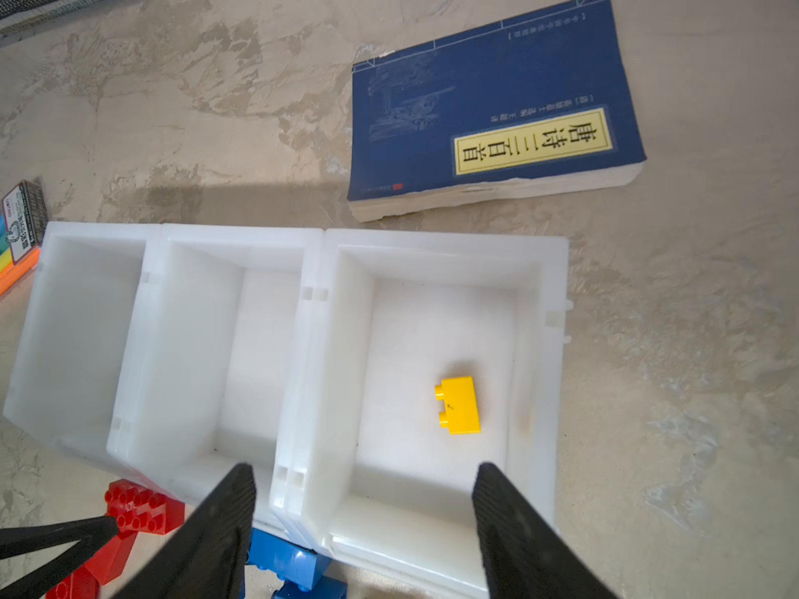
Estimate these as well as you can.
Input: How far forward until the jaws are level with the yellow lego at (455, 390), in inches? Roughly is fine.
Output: Roughly 4 in.
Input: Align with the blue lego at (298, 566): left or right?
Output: Left.
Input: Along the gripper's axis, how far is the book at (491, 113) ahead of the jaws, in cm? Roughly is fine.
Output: Roughly 20 cm.
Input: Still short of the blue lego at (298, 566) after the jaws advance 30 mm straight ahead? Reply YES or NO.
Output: YES.
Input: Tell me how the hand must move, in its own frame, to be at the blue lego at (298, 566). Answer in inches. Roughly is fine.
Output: 2 in to the left, then 6 in down, then 2 in forward.
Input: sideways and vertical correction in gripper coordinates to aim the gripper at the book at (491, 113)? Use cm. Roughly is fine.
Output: 9 cm to the right, then 9 cm up.
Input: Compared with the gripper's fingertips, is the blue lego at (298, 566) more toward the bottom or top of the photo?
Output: Bottom.
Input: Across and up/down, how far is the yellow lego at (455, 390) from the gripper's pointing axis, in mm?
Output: 60 mm to the right, then 60 mm down.
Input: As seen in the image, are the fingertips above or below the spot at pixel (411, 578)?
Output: Above.
